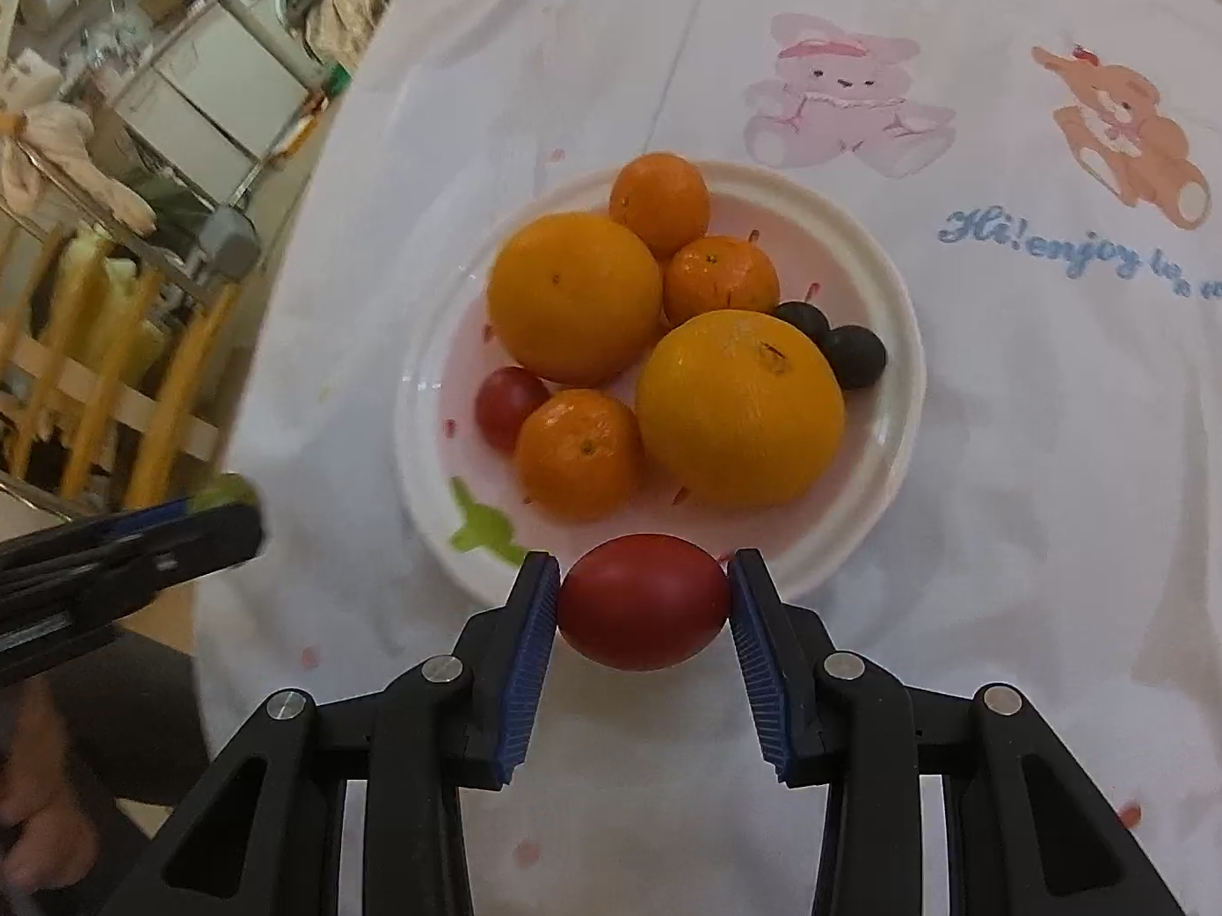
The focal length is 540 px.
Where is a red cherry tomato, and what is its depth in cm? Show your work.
Pixel: (511, 394)
Opposite edges: (483, 437), (528, 371)
Apparent size = sqrt((528 - 483)^2 + (437 - 371)^2) = 80 px
Real size ≈ 3.0 cm
Depth = focal length * real size / apparent size = 540 * 3.0 / 80 = 20.2 cm
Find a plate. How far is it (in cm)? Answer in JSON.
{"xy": [461, 493], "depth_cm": 19.4}
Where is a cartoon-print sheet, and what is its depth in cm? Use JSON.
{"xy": [1101, 484], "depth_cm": 13.2}
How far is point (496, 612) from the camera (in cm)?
9.6
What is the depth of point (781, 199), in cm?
20.1
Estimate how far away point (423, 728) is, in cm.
6.4
